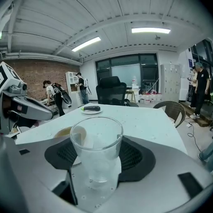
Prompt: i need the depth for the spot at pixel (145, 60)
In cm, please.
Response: 268.2 centimetres

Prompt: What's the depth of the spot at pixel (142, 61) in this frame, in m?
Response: 2.766 metres

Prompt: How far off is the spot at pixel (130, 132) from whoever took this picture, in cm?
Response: 26.2 centimetres

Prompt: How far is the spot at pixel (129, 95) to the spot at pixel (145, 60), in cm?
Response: 228.2 centimetres

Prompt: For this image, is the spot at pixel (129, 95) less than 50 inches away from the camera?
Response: No

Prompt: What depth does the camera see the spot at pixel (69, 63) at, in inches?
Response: 110.6 inches

